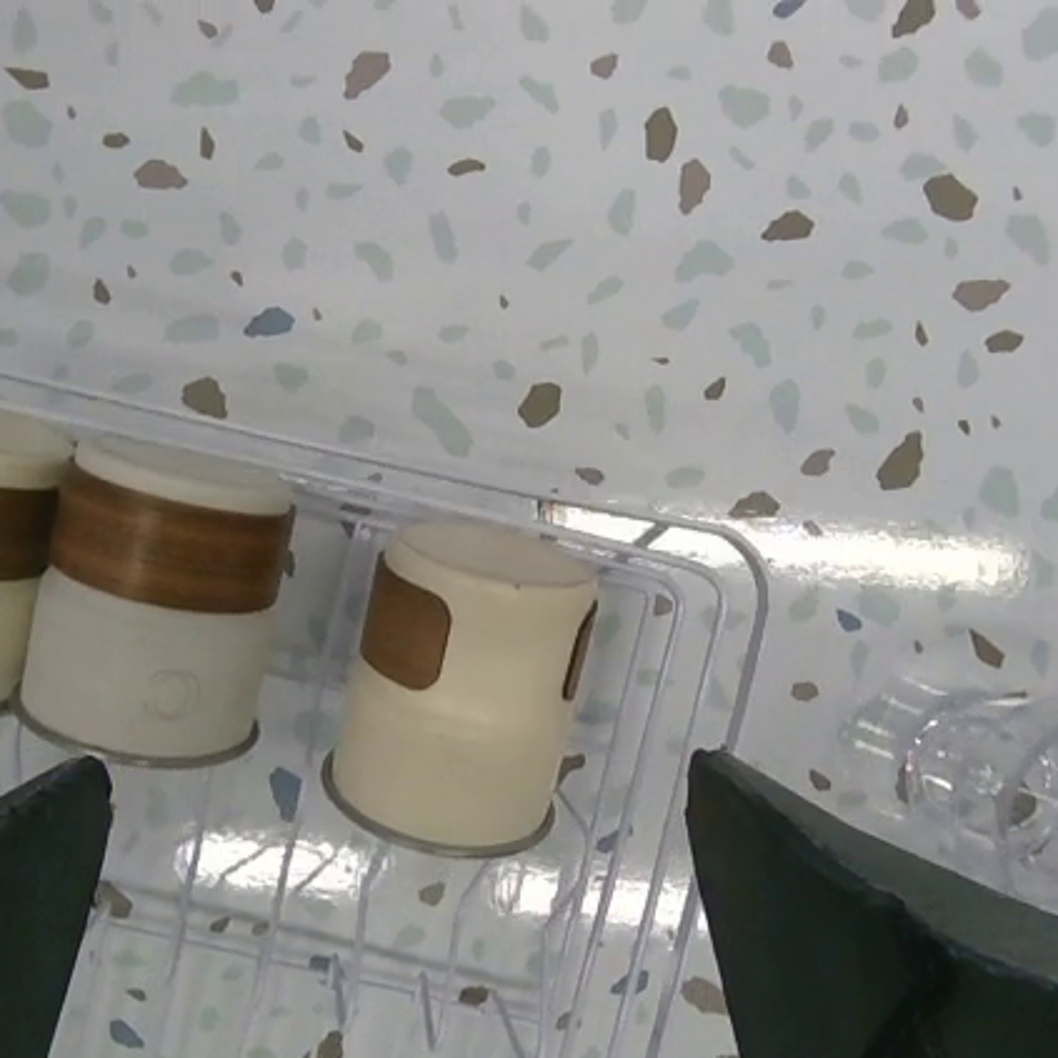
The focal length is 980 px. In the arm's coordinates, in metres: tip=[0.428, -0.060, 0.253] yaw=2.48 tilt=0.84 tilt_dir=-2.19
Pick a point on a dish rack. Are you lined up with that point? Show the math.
Dish rack: at (318, 1006)
Going straight down, the gripper lands at: (441, 695)
Error right in the image ≈ -0.054 m
Error up in the image ≈ -0.134 m
Image right, in the arm's axes = (cos(yaw), sin(yaw)) = (cos(2.48), sin(2.48)) = (-0.789, 0.614)
Image up, in the arm's axes = (-sin(yaw), cos(yaw)) = (-0.614, -0.789)
Move = error right × image right + error up × image up = -0.054 × (-0.789, 0.614) + (-0.134) × (-0.614, -0.789) = (0.125, 0.073) m
Goal = tip + move = (0.428, -0.060) + (0.125, 0.073) = (0.553, 0.013) m
Distance to move = √(0.125² + 0.073²) = 0.145 m
Lined up (within 0.02 m)? 0.145 ≥ 0.02, so no
